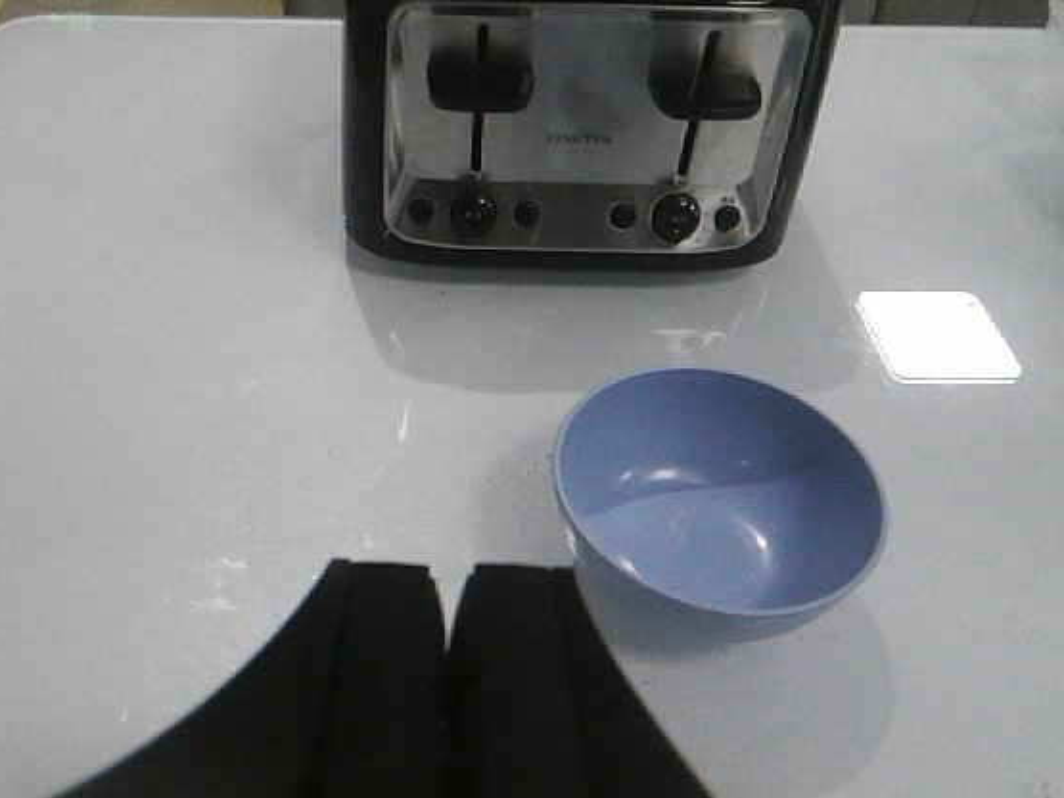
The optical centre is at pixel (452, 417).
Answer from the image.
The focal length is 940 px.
### Using the camera axes x right, y up, z backward, what are the x, y, z coordinates of the toaster in millimeters?
[83, 152, -507]

